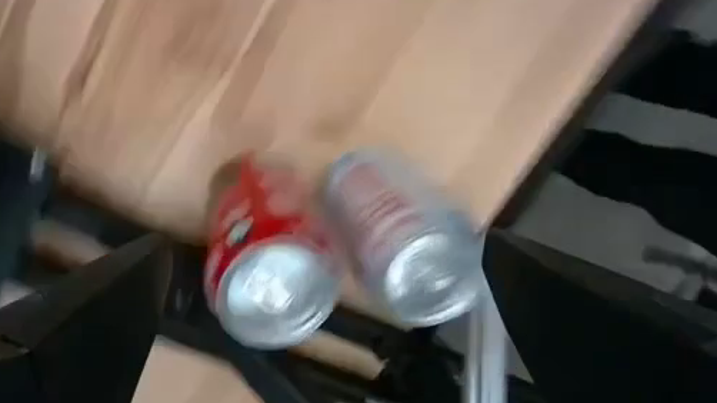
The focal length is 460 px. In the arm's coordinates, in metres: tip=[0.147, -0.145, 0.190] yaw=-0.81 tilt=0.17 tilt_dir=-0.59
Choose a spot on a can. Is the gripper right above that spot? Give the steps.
Can: pixel (273, 266)
Going straight down, the gripper lands at: (253, 107)
Offset right in the picture ≈ -0.003 m
Offset up in the picture ≈ -0.051 m
Picture right, in the arm's axes = (cos(yaw), sin(yaw)) = (cos(-0.81), sin(-0.81)) = (0.689, -0.724)
Picture up, in the arm's axes = (-sin(yaw), cos(yaw)) = (0.724, 0.689)
Move = offset right * picture right + offset up * picture up = -0.003 * (0.689, -0.724) + (-0.051) * (0.724, 0.689) = (-0.039, -0.033) m
New position = tip + move = (0.147, -0.145) + (-0.039, -0.033) = (0.108, -0.178) m
Distance to move = sqrt((-0.039)^2 + (-0.033)^2) = 0.051 m
Lined up (within 0.02 m)? 0.051 >= 0.02, so no
